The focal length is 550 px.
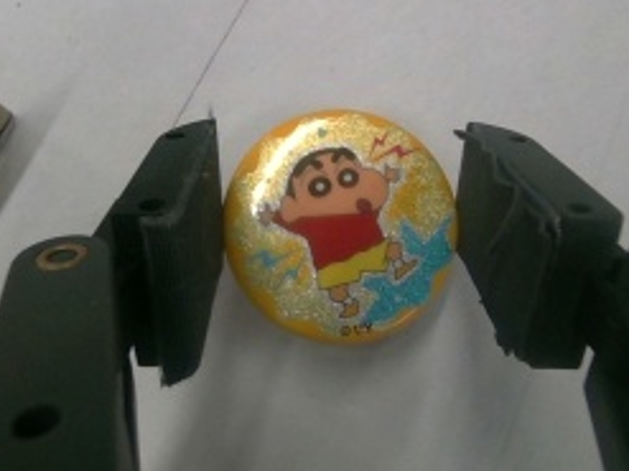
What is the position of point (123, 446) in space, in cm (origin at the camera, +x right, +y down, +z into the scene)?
(-1.8, 1.9, 5.1)

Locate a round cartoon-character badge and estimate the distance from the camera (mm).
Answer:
(339, 222), 94 mm

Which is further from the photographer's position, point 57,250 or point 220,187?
point 220,187

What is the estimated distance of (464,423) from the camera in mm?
109

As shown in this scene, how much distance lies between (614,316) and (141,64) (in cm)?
10.7

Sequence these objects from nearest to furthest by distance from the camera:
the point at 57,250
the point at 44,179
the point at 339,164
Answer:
the point at 57,250, the point at 339,164, the point at 44,179

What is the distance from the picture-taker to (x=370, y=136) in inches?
3.82

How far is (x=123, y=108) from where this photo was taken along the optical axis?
4.81 inches

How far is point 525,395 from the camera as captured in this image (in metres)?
0.111

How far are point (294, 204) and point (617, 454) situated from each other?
0.059 metres

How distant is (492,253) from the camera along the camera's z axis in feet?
0.302

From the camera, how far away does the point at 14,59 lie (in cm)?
12.4

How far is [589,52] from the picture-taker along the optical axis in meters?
0.129

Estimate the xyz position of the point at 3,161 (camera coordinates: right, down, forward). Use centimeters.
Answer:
(-6.8, -1.6, 11.9)

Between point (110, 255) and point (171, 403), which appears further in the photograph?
point (171, 403)

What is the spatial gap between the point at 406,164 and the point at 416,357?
0.131 feet

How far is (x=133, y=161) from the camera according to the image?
0.119 metres

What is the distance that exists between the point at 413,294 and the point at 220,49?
0.073m
